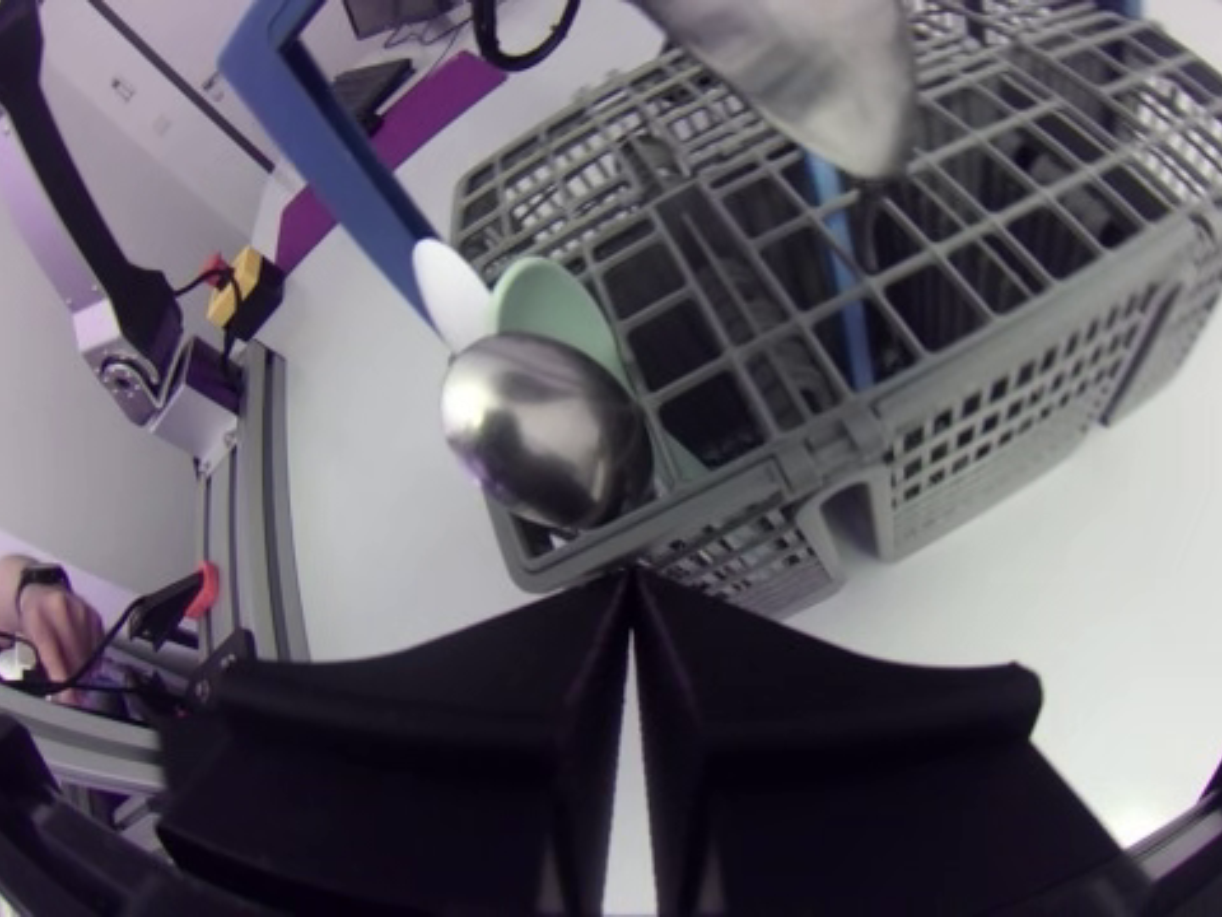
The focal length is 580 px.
**Question:** What's the z-distance of the steel spoon bowl at pixel (540,416) from the camera? Tell me briefly.
**Answer:** Depth: 9.0 cm.

**Question:** How far should the jaws open to grab the steel spoon bowl at pixel (540,416)? Tell me briefly.
**Answer:** I'd put it at 3.8 cm.

